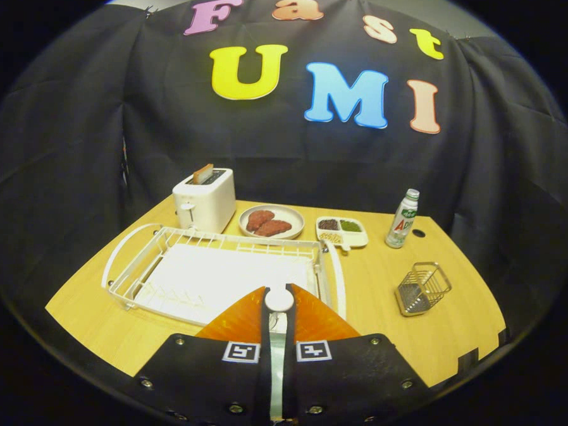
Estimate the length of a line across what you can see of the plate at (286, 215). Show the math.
Real size ≈ 21.4 cm
Opposite edges: (238, 219), (303, 223)
Size in the image = √((303 − 238)² + (223 − 219)²) = 65 px
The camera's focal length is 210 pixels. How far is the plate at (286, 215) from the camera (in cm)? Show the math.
Depth = focal length × real size ÷ size in the image = 210 × 21.4 ÷ 65 = 69.1 cm
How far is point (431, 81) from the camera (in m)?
0.62
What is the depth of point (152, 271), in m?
0.43
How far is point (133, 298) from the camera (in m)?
0.34
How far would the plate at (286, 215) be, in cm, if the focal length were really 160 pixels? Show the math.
Depth = focal length × real size ÷ size in the image = 160 × 21.4 ÷ 65 = 52.7 cm
